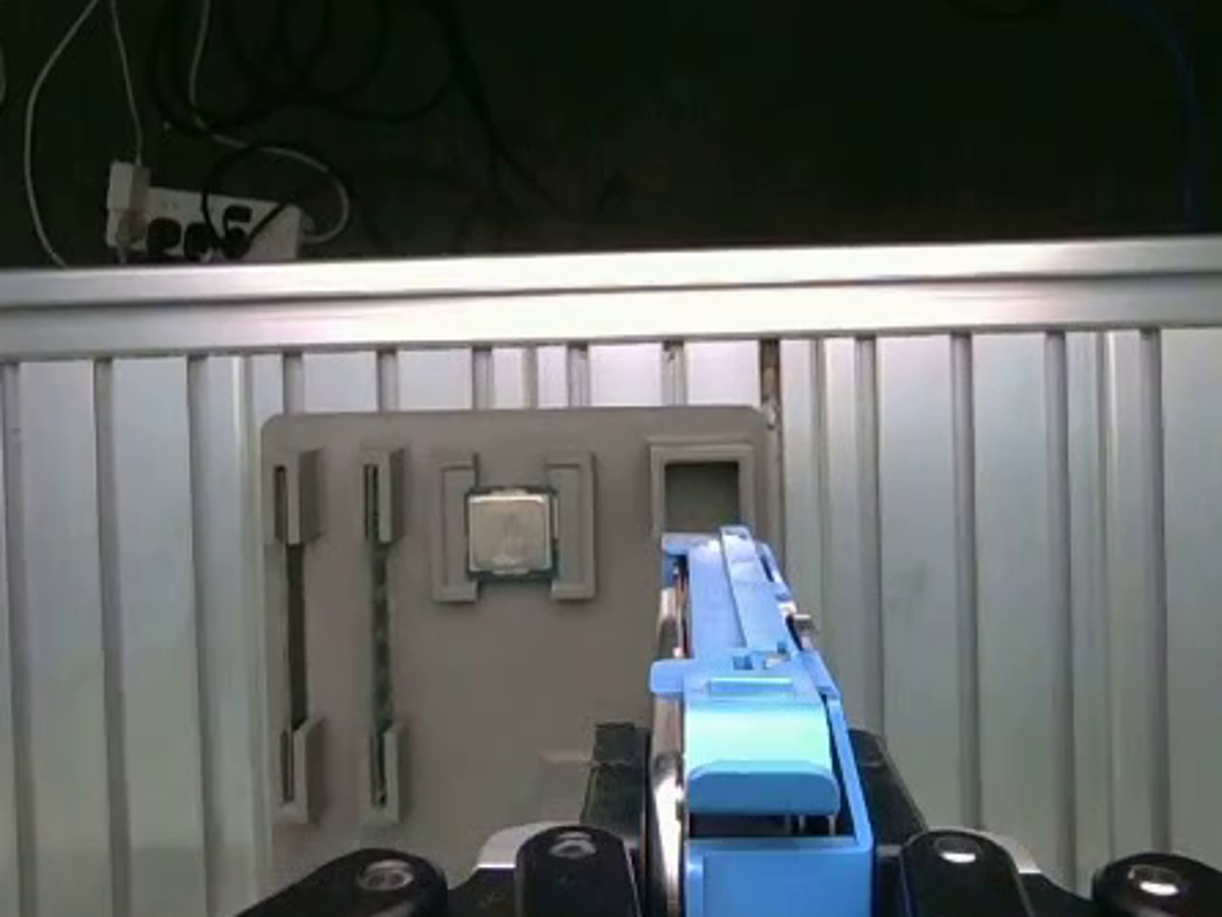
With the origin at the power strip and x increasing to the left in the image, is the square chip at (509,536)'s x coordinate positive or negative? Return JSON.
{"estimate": "negative"}
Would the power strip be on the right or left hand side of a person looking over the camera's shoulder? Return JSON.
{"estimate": "left"}
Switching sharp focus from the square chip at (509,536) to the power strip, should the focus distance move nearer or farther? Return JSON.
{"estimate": "farther"}
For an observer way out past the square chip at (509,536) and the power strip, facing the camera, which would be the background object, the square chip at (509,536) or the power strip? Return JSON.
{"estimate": "the square chip"}
